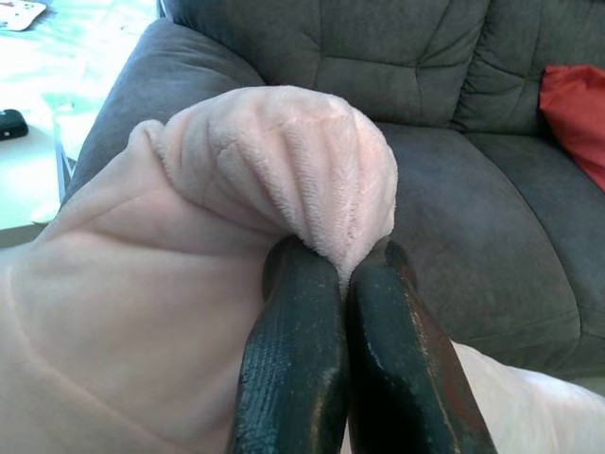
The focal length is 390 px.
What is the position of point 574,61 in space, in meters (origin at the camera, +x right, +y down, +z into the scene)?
(0.624, -0.382, 0.890)

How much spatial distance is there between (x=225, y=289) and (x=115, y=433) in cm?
4.5

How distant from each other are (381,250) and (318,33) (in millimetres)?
747

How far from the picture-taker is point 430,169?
2.357 ft

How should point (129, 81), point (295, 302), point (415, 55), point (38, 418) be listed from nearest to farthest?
1. point (295, 302)
2. point (38, 418)
3. point (129, 81)
4. point (415, 55)

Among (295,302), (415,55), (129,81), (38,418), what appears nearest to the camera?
(295,302)

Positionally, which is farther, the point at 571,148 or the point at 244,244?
the point at 571,148

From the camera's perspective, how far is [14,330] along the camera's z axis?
0.106 meters

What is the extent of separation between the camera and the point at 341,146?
0.080 meters

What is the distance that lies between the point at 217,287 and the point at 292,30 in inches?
28.07

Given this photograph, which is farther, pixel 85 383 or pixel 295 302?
pixel 85 383

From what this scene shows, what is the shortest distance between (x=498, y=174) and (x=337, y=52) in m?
0.413

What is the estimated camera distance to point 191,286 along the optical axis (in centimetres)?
10.7

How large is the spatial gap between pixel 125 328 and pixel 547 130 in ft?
3.551

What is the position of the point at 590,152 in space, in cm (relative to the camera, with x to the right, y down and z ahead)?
(61.1, -15.4, 82.1)

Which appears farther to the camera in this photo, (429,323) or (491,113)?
(491,113)

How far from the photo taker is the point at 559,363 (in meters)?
0.664

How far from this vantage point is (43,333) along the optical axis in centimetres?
10.5

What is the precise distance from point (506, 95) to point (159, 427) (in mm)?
1019

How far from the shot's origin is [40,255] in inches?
4.53

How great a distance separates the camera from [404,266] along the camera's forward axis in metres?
0.079

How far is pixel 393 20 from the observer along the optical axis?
0.763 meters

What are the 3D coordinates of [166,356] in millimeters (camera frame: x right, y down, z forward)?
(-38, 36, 103)
